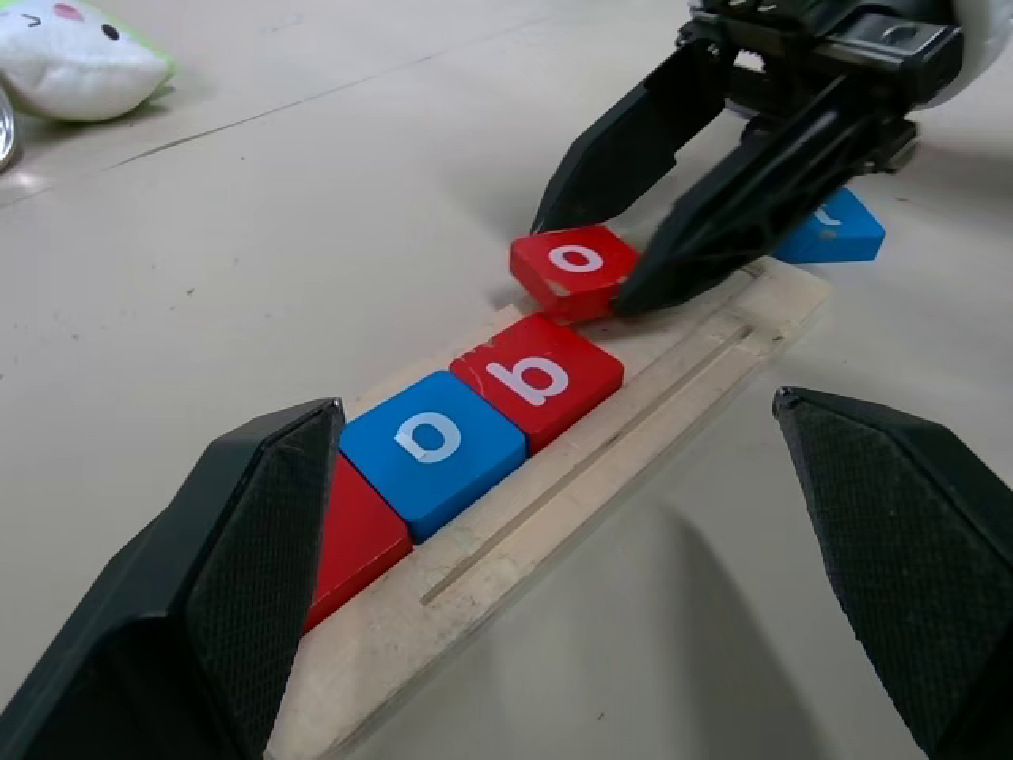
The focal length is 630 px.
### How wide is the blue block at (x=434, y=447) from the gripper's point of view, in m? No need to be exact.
0.03 metres

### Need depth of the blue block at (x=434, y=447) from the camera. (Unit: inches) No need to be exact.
5 inches

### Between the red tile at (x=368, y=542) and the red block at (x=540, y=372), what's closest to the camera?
The red tile

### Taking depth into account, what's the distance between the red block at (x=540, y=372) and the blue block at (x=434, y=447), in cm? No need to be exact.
3 centimetres

